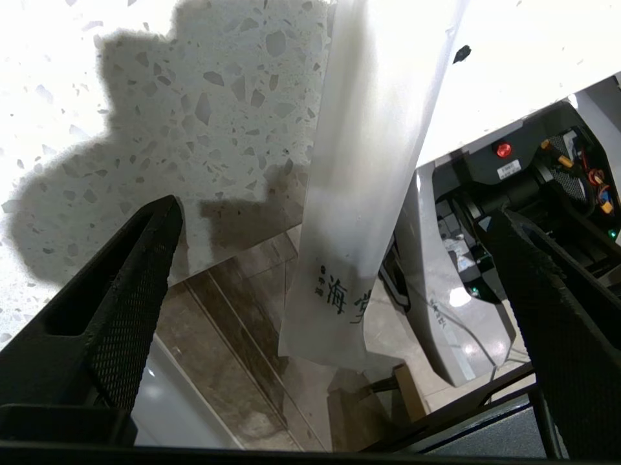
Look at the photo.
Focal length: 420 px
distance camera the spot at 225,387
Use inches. The spot at 225,387 sits about 19 in away.
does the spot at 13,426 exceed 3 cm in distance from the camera yes
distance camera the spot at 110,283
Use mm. Approximately 96 mm.
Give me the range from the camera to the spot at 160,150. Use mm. The camera is 121 mm from the spot at 160,150.
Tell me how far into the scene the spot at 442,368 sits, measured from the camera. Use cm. Approximately 102 cm.
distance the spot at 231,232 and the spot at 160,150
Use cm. Just about 3 cm.
